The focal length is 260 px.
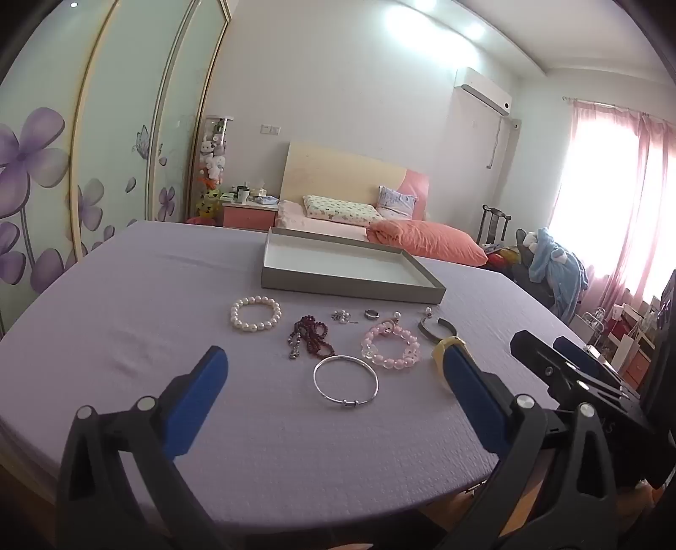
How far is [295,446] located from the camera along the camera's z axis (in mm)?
175

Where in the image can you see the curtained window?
(609, 203)

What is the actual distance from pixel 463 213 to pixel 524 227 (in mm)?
815

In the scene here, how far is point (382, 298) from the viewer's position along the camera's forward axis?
0.431 metres

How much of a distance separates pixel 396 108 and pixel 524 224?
1.928 meters

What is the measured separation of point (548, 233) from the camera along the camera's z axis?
1.684 m

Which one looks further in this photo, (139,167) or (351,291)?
(139,167)

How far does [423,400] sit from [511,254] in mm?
2443

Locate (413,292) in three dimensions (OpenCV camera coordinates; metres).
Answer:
(0.133, 0.028, 0.437)

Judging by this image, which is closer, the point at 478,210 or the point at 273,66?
the point at 273,66

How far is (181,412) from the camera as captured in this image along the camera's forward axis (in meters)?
0.063

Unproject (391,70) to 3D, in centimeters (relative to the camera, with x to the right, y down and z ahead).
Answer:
(55.2, -206.9, 197.1)

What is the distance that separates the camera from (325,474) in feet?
0.515

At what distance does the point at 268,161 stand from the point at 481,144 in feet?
8.229

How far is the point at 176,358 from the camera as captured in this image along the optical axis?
0.716 feet

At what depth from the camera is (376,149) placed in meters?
2.343

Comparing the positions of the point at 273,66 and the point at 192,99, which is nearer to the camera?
the point at 192,99

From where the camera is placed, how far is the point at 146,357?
0.666 feet
